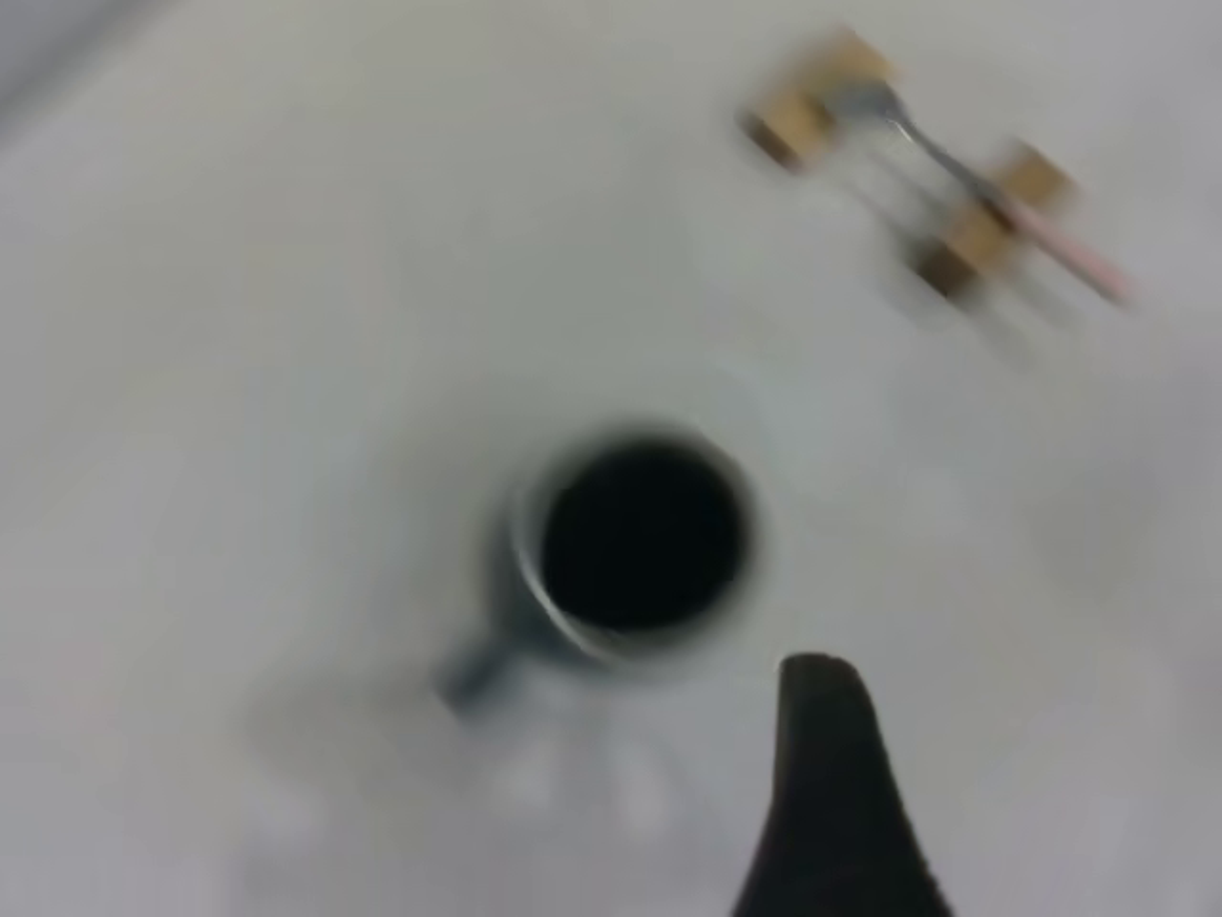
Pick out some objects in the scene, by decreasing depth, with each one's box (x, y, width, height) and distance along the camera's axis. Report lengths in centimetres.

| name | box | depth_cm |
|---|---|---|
| spoon with pink handle | [817, 82, 313, 222] | 50.6 |
| wooden block | [747, 31, 147, 139] | 49.6 |
| wooden block | [915, 145, 156, 153] | 49.1 |

